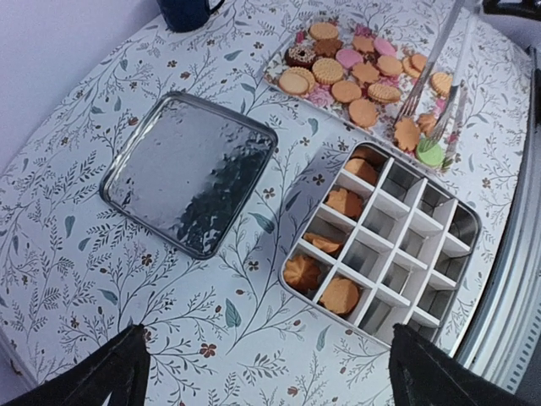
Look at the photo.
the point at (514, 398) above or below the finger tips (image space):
below
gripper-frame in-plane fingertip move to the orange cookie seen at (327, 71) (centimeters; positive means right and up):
(8, 9)
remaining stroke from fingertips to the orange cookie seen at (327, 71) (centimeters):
36
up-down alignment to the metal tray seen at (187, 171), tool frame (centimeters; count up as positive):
-3
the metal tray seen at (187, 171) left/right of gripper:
left
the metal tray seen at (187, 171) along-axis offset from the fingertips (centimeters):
27
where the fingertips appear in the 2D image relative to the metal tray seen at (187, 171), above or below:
below
